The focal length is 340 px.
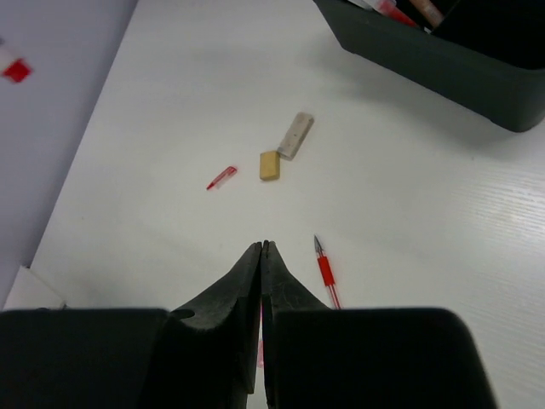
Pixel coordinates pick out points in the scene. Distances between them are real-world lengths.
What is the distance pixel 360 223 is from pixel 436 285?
0.089 metres

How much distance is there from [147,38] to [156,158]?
26.8cm

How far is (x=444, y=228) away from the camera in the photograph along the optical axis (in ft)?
0.983

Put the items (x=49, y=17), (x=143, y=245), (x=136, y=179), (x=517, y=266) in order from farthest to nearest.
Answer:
(x=49, y=17) > (x=136, y=179) > (x=143, y=245) > (x=517, y=266)

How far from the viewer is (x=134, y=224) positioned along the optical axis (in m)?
0.513

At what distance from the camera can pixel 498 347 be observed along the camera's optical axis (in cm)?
26.0

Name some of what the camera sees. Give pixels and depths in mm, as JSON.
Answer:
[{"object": "tiny red scrap", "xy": [220, 177], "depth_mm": 445}, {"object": "pale grey eraser", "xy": [295, 135], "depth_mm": 393}, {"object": "tan eraser", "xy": [270, 165], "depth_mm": 398}, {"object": "thin red pen", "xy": [325, 274], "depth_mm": 337}]

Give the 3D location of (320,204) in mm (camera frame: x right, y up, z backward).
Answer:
(50, 3, -367)

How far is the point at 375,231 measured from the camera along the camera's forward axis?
0.330 meters

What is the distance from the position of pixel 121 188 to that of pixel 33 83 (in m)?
0.260

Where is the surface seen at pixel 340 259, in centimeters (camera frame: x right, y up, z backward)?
(6.7, -5.3, -34.1)

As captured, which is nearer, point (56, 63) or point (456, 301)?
point (456, 301)

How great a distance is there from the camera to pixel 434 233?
0.303 metres

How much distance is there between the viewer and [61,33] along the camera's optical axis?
60.5cm

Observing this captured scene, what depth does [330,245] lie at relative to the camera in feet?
1.145

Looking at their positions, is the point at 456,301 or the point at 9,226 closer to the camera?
the point at 456,301

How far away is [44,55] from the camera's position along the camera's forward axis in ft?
1.946

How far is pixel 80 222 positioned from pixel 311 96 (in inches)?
17.88
